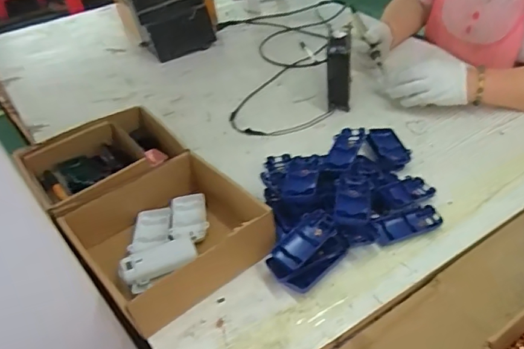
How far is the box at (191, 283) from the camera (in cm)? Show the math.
Edge pixels: (100, 285), (241, 187)
True size: about 23.2 cm
Size in pixels = sqrt((241 - 100)^2 + (285 - 187)^2) = 172 px
Focal length: about 470 px
Depth = focal length * true size / size in pixels = 470 * 23.2 / 172 = 63.4 cm
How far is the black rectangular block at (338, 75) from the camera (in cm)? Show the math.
Edge pixels: (339, 30), (338, 110)
True size: about 14.6 cm
Size in pixels = sqrt((339 - 338)^2 + (110 - 30)^2) = 80 px
Depth = focal length * true size / size in pixels = 470 * 14.6 / 80 = 85.8 cm
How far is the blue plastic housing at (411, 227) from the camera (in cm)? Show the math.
Edge pixels: (372, 236), (439, 214)
True size: about 9.9 cm
Size in pixels = sqrt((439 - 372)^2 + (236 - 214)^2) = 71 px
Depth = focal length * true size / size in pixels = 470 * 9.9 / 71 = 65.5 cm
